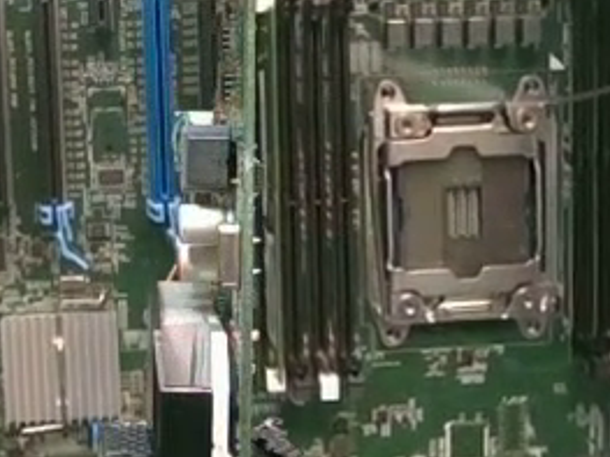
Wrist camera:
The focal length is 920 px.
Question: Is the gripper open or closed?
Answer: No gripper fingers can be seen in the photo, so it's not possible to tell.

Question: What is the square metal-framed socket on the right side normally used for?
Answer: Holding a computer processor

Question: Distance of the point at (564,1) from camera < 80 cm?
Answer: Yes

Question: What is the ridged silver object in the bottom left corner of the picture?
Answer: It is a metal heatsink with fins.

